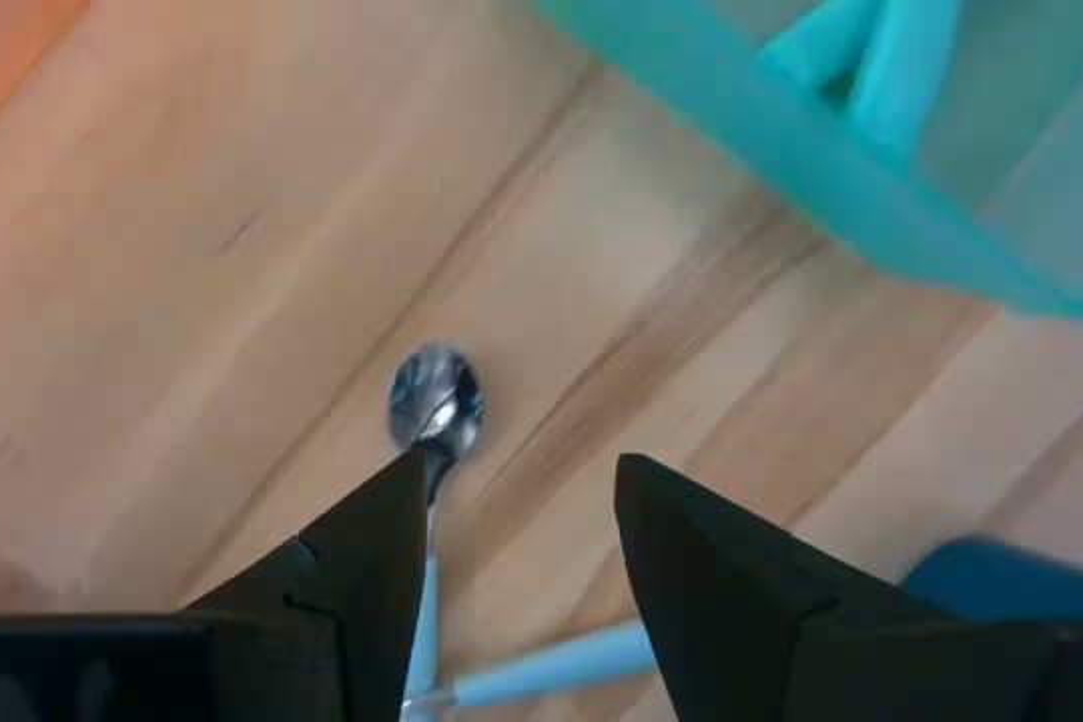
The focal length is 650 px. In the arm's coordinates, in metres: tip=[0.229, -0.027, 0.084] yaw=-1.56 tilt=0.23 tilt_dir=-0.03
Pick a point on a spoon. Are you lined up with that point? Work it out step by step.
Spoon: pixel (434, 398)
Spot straight below the gripper: (496, 392)
Error right in the image ~ -0.019 m
Error up in the image ~ 0.000 m
Image right, in the arm's axes = (cos(yaw), sin(yaw)) = (cos(-1.56), sin(-1.56)) = (0.011, -1.000)
Image up, in the arm's axes = (-sin(yaw), cos(yaw)) = (1.000, 0.011)
Move = error right * image right + error up * image up = -0.019 * (0.011, -1.000) + 0.000 * (1.000, 0.011) = (0.000, 0.019) m
New position = tip + move = (0.229, -0.027) + (0.000, 0.019) = (0.229, -0.008) m
Length of the move = sqrt(0.000**2 + 0.019**2) = 0.019 m
Lined up (within 0.02 m)? 0.019 < 0.02, so yes
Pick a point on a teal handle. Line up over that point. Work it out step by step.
Teal handle: pixel (604, 654)
Spot straight below the gripper: (496, 392)
Error right in the image ~ 0.035 m
Error up in the image ~ -0.084 m
Image right, in the arm's axes = (cos(yaw), sin(yaw)) = (cos(-1.56), sin(-1.56)) = (0.011, -1.000)
Image up, in the arm's axes = (-sin(yaw), cos(yaw)) = (1.000, 0.011)
Move = error right * image right + error up * image up = 0.035 * (0.011, -1.000) + (-0.084) * (1.000, 0.011) = (-0.084, -0.036) m
New position = tip + move = (0.229, -0.027) + (-0.084, -0.036) = (0.145, -0.063) m
Length of the move = sqrt((-0.084)**2 + (-0.036)**2) = 0.091 m
Lined up already (within 0.02 m)? 0.091 >= 0.02, so no
